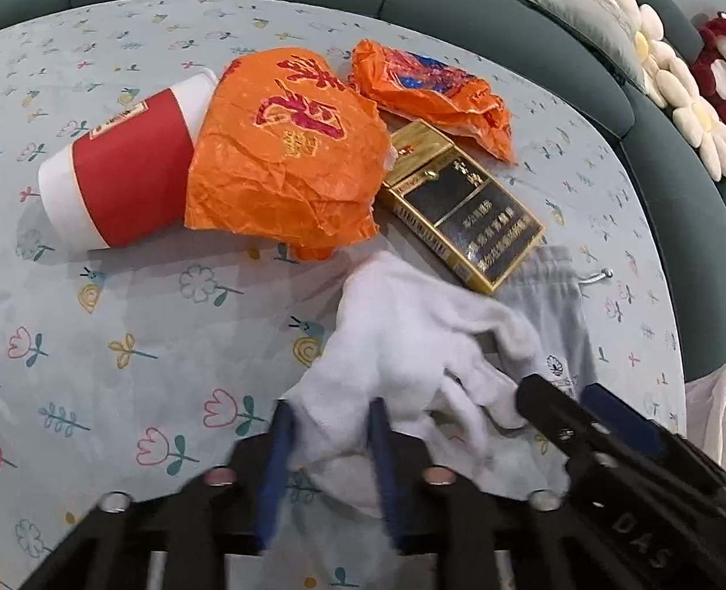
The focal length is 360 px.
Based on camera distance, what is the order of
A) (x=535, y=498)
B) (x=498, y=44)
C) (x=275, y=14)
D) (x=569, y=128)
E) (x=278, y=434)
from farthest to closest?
1. (x=498, y=44)
2. (x=569, y=128)
3. (x=275, y=14)
4. (x=278, y=434)
5. (x=535, y=498)

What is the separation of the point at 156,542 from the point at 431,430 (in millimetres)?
106

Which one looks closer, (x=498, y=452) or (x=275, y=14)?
(x=498, y=452)

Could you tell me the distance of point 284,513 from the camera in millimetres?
108

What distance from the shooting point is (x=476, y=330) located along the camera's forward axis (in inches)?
5.84

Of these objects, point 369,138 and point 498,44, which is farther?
point 498,44

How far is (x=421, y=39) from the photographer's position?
10.86 inches

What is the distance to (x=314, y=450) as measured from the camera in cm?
10.9

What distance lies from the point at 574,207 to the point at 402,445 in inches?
9.04

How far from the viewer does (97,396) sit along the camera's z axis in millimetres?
102

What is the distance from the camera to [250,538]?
59 mm

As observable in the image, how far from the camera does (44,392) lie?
0.309 ft

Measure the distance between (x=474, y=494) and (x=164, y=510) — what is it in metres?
0.073

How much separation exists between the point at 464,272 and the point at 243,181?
4.02 inches

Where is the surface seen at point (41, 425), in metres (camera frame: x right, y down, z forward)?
(-0.123, 0.049, 0.089)

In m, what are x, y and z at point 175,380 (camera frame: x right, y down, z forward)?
(-0.068, 0.031, 0.115)

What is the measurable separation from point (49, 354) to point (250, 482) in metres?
0.104

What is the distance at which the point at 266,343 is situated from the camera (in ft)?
0.429

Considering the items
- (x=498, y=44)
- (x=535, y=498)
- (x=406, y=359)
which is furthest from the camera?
(x=498, y=44)

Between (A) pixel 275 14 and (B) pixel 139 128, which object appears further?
(A) pixel 275 14

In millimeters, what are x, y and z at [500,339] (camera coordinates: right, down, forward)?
(63, 19, 153)

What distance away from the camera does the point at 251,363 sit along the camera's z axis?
126mm

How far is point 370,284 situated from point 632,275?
23.6cm
